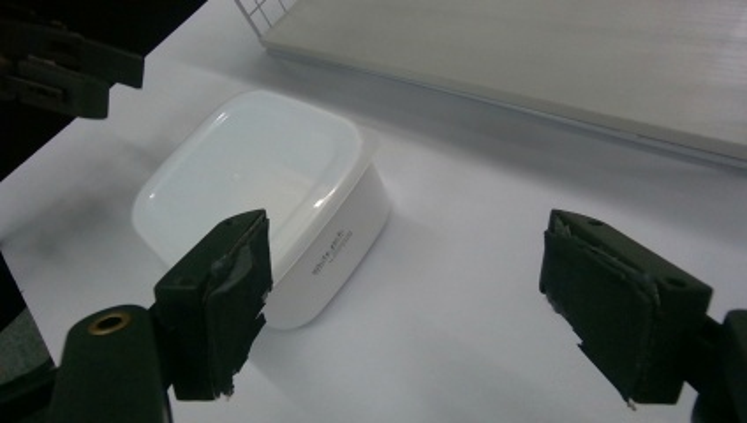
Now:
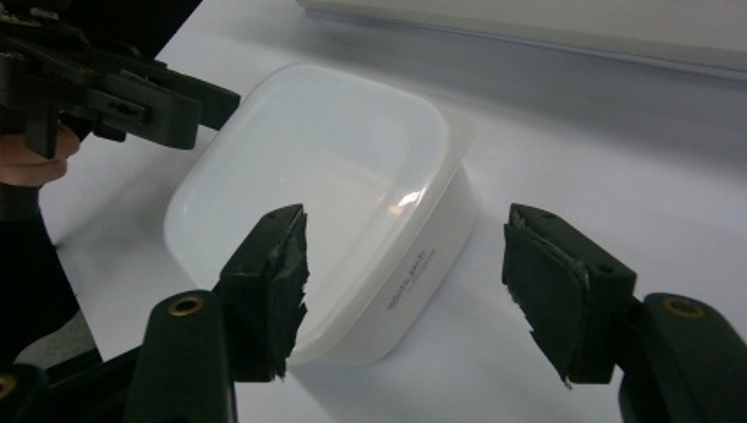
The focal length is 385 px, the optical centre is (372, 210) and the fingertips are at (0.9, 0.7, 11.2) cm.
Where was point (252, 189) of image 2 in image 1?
[209, 185]
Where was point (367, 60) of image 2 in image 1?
[313, 94]
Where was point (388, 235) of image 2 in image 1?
[308, 217]
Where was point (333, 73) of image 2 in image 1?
[281, 98]
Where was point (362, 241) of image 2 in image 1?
[290, 221]
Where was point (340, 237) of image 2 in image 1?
[274, 219]
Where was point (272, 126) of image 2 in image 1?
[229, 136]
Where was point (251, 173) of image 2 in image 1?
[208, 173]
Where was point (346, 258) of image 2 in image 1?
[277, 232]
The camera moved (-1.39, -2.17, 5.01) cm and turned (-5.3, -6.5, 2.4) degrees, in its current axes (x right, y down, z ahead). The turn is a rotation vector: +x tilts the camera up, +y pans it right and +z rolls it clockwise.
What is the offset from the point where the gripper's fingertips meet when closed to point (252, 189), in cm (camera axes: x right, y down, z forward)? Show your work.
In image 1: (209, 185)
Lens distortion: small
Corrected for the turn = (209, 185) rotated by (5.3, 6.5, -2.4) degrees = (256, 156)
Parallax in y = 156 - 189 = -33 px
Pixels from centre = 156 - 210 = -54 px
Depth = (focal length · move down - pixels from centre · move ahead) / parallax = (385 · (-2.17) - (-54) · 5.01) / (-33) = (-835.45 - (-270.54)) / (-33) = -564.91 / (-33) = 17.1 cm
Right of the camera = (x - centre x) · depth / focal length = (252 - 372) · 17.1 / 385 = -5.3 cm
Down from the camera = (y - centre y) · depth / focal length = (189 - 210) · 17.1 / 385 = -0.9 cm
From the fingertips = (right, down, depth) - fingertips = (-5.3, -0.9, 17.1) - (0.9, 0.7, 11.2) = (-6.2, -1.6, 5.9) cm
Is that point where the fingertips would close? no
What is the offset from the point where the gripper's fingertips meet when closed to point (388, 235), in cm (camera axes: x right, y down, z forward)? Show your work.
In image 1: (308, 217)
Lens distortion: small
Corrected for the turn = (308, 217) rotated by (5.3, 6.5, -2.4) degrees = (352, 183)
Parallax in y = 183 - 235 = -52 px
Pixels from centre = 183 - 210 = -27 px
Depth = (focal length · move down - pixels from centre · move ahead) / parallax = (385 · (-2.17) - (-27) · 5.01) / (-52) = (-835.45 - (-135.27)) / (-52) = -700.18 / (-52) = 13.5 cm
Right of the camera = (x - centre x) · depth / focal length = (388 - 372) · 13.5 / 385 = 0.6 cm
Down from the camera = (y - centre y) · depth / focal length = (235 - 210) · 13.5 / 385 = 0.9 cm
From the fingertips = (right, down, depth) - fingertips = (0.6, 0.9, 13.5) - (0.9, 0.7, 11.2) = (-0.3, 0.2, 2.3) cm
Is that point where the fingertips would close? no
